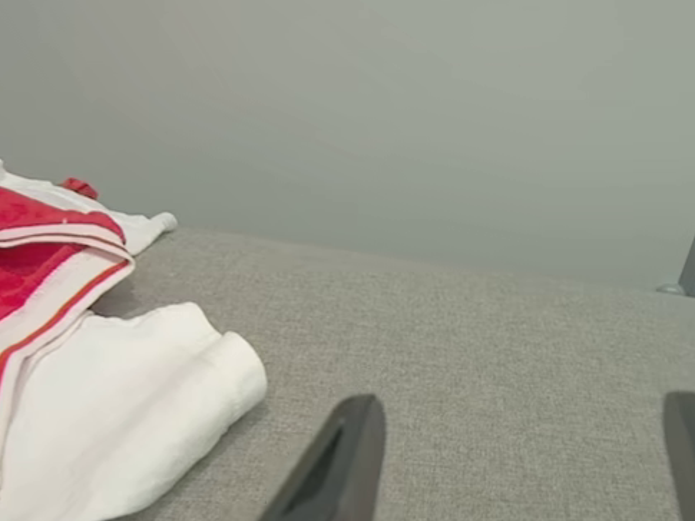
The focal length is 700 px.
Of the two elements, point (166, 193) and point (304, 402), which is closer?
point (304, 402)

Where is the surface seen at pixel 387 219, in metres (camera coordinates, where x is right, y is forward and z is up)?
(0.040, 0.712, 0.040)

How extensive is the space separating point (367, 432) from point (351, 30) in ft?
1.919

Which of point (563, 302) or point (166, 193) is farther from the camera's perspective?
point (166, 193)

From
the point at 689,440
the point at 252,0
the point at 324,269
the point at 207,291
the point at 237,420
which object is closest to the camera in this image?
the point at 689,440

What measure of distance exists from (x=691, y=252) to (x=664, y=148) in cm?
12.1

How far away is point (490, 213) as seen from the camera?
696mm

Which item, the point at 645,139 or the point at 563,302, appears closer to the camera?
the point at 563,302

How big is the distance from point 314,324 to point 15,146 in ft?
1.560

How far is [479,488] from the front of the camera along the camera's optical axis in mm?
249

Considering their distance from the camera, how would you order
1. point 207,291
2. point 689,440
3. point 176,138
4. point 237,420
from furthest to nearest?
point 176,138
point 207,291
point 237,420
point 689,440

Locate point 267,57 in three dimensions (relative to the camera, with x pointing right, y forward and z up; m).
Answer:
(-0.062, 0.660, 0.169)

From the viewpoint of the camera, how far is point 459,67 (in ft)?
2.098

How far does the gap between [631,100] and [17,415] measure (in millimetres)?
549

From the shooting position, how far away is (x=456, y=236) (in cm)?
71.1

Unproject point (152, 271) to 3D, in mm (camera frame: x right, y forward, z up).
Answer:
(-97, 402, -7)

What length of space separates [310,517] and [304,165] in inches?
24.80

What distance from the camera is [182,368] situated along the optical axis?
28.8 cm

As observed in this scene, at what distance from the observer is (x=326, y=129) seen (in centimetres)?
68.0

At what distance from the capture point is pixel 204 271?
1.321 feet

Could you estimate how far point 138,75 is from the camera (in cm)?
68.1

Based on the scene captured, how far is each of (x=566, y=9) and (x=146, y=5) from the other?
1.117 ft

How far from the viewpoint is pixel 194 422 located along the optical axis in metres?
0.257
